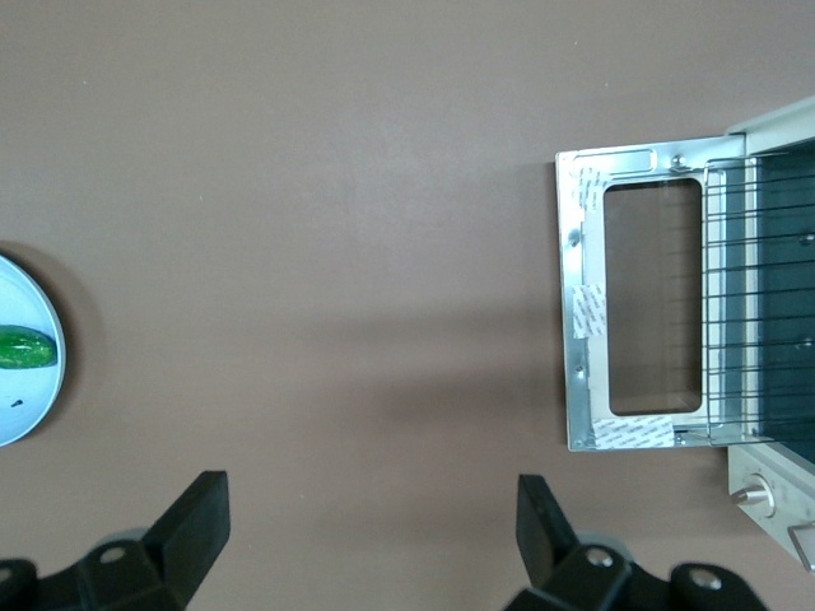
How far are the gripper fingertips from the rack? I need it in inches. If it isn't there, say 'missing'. 17.1 in
